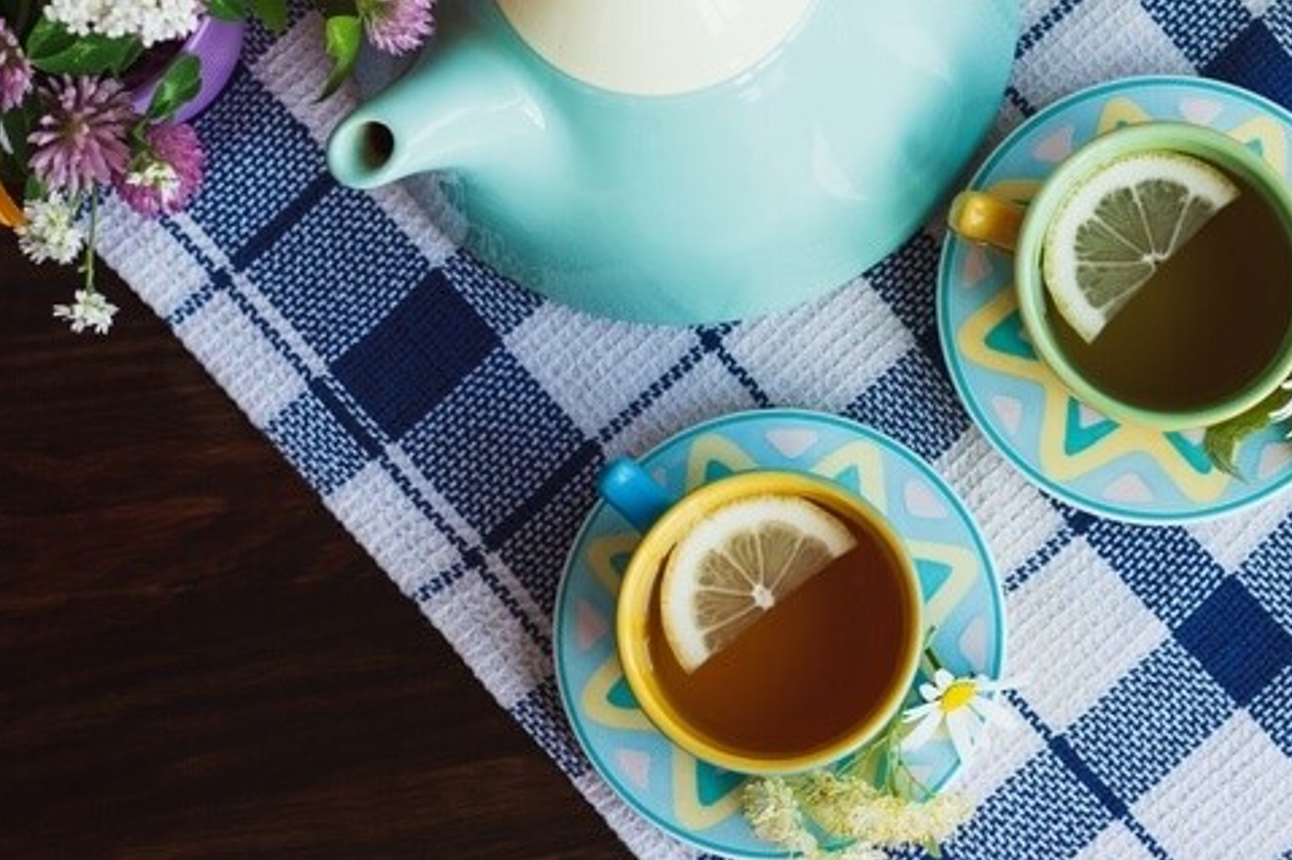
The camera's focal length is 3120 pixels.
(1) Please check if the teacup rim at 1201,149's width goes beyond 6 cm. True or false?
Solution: true
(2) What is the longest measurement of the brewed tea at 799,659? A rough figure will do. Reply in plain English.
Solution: The overall length of the brewed tea at 799,659 works out to 7 cm.
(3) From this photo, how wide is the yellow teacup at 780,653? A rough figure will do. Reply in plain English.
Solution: To fit around the yellow teacup at 780,653, the fingers should spread 9 cm.
